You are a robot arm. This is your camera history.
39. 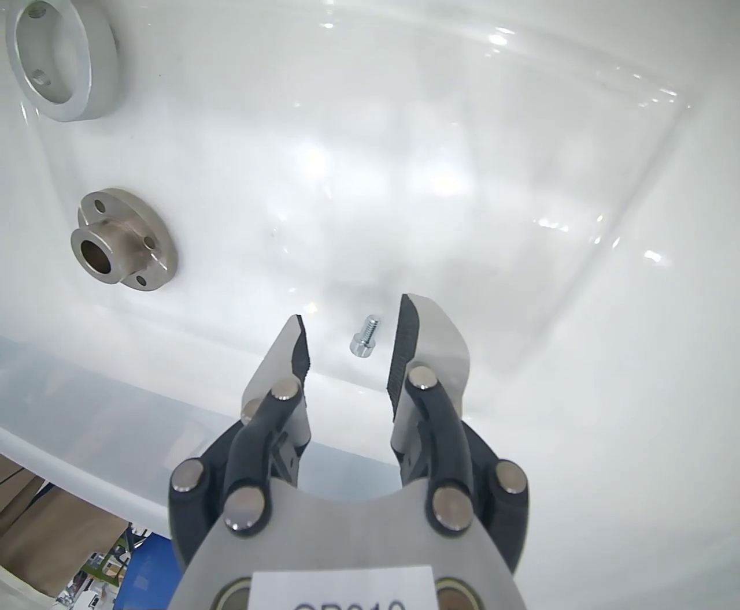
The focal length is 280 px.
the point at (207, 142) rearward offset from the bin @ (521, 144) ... 2.4 cm.
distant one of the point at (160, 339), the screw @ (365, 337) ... The point at (160, 339).
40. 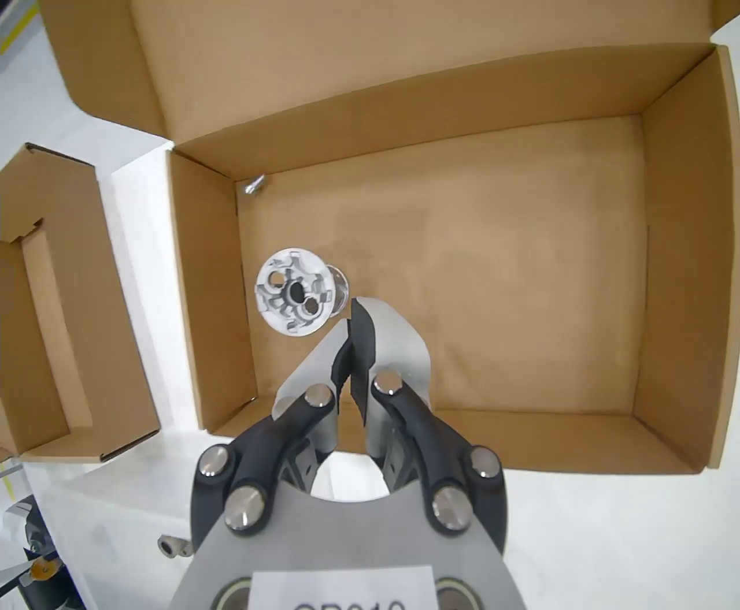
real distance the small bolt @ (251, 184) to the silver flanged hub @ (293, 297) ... 11.8 cm.
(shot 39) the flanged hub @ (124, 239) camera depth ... 13.9 cm.
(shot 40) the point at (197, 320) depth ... 20.4 cm.
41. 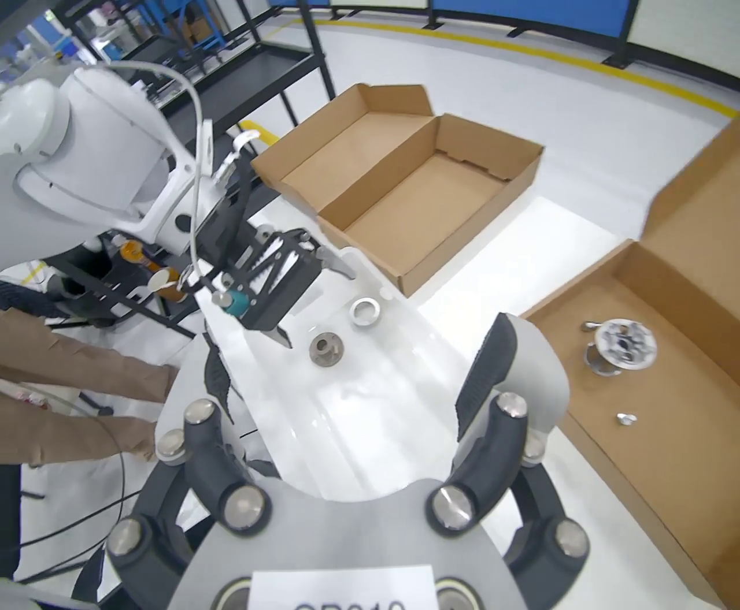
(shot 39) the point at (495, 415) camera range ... 17.6 cm.
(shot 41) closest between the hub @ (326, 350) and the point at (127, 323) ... The hub @ (326, 350).
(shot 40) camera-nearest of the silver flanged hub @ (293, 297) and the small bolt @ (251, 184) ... The silver flanged hub.
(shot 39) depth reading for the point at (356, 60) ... 9.4 cm.
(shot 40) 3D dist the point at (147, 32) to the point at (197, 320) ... 18.4 cm.
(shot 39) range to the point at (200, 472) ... 6.8 cm.
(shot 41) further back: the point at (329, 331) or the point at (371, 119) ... The point at (371, 119).
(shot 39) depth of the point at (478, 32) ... 8.3 cm.
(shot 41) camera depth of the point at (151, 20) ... 205.3 cm.
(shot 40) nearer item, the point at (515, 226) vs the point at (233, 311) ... The point at (515, 226).
